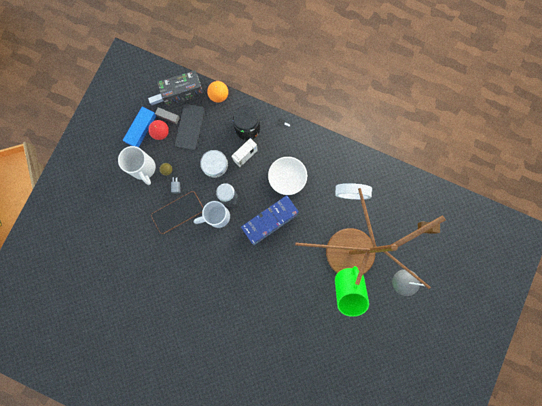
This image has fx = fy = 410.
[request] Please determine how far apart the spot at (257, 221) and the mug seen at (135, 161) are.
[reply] 0.46m.
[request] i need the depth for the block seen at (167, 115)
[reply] 1.34m.
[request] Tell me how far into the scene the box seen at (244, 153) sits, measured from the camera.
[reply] 1.27m.
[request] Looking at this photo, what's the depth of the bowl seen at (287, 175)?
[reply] 1.33m.
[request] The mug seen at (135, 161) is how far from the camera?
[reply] 1.34m.
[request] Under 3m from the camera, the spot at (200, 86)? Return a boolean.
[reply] True
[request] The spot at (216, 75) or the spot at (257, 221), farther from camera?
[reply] The spot at (216, 75).
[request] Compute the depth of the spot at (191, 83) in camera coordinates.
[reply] 1.31m.
